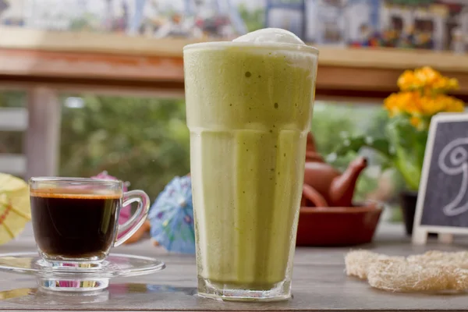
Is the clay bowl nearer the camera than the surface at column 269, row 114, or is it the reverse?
the surface at column 269, row 114
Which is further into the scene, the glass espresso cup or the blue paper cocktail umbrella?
the blue paper cocktail umbrella
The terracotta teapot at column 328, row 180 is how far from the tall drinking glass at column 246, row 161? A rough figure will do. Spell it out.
three hundred thirty-three millimetres
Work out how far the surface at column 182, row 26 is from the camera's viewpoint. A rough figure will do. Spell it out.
one thousand two hundred seventy-seven millimetres
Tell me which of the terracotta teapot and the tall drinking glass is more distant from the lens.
the terracotta teapot
